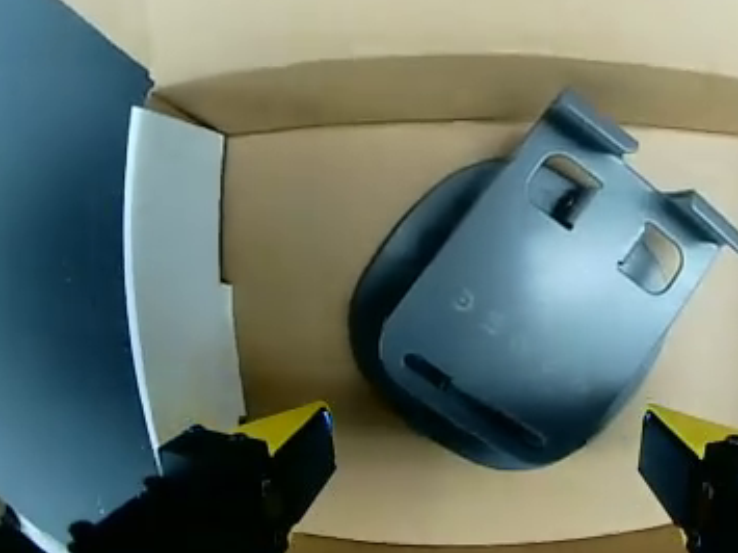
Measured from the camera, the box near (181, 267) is 0.12 meters away.
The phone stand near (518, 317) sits 0.09 meters from the camera.
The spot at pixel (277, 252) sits 0.13 meters from the camera.
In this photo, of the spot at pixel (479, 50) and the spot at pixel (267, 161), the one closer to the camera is the spot at pixel (479, 50).
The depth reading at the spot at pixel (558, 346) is 0.09 meters.
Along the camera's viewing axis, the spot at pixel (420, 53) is 0.08 meters out.
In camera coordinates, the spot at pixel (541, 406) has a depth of 0.09 meters.
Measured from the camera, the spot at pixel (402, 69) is 0.08 meters away.
